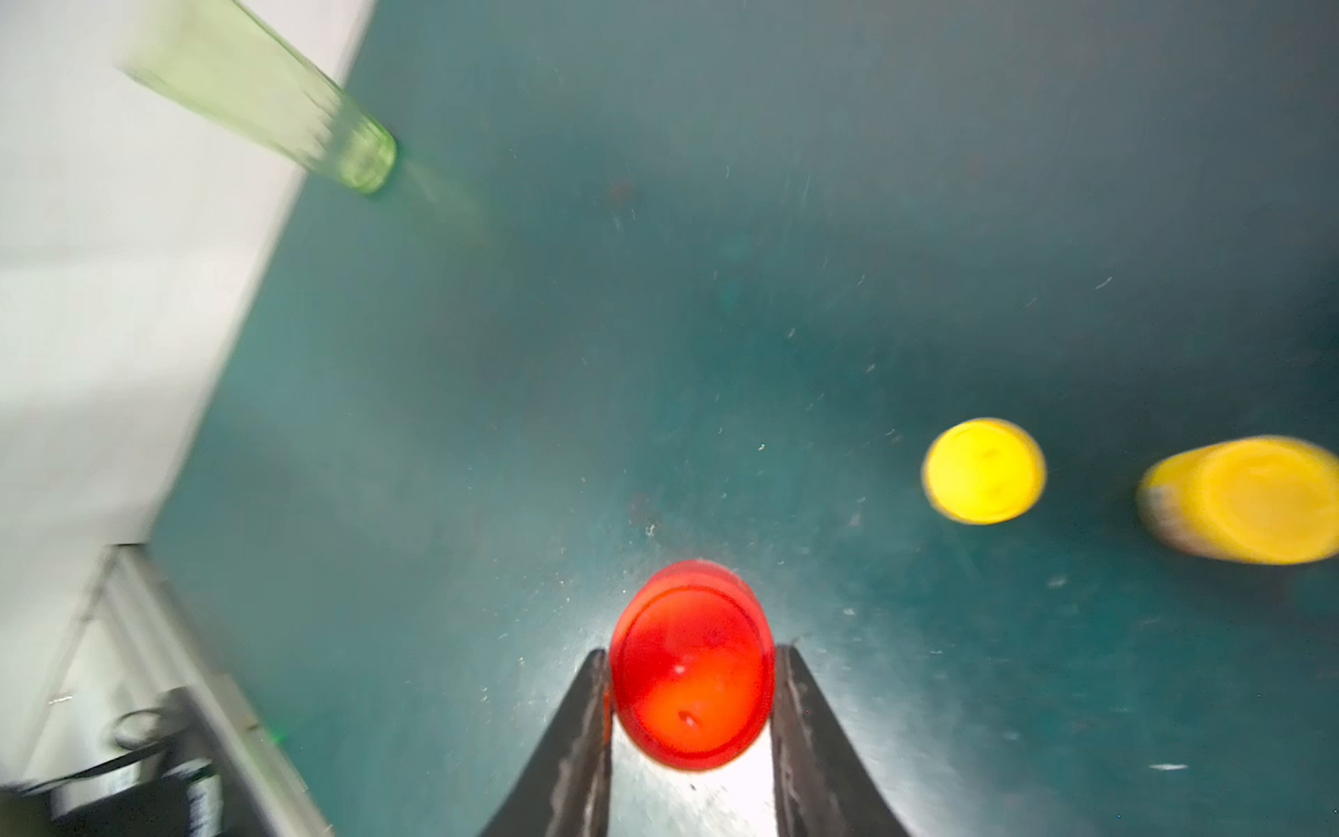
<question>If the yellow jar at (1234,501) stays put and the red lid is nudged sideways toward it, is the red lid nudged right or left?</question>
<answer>right</answer>
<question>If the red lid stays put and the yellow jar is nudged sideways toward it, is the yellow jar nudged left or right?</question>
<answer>left</answer>
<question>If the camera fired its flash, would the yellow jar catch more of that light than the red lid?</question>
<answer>no</answer>
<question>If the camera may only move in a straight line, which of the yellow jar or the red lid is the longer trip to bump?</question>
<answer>the yellow jar</answer>
